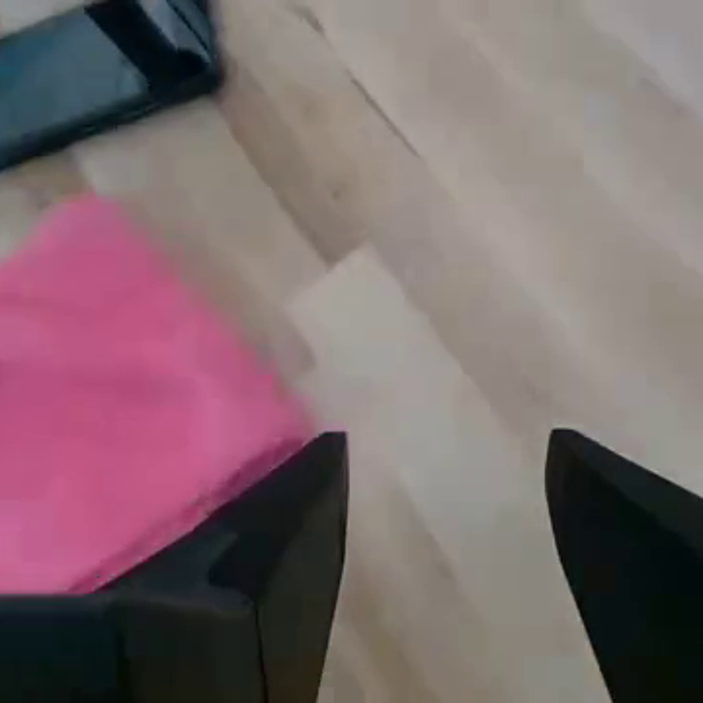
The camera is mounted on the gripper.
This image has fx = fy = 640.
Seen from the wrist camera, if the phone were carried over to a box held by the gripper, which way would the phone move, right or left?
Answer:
Right
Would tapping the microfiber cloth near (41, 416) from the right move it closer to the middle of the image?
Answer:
No
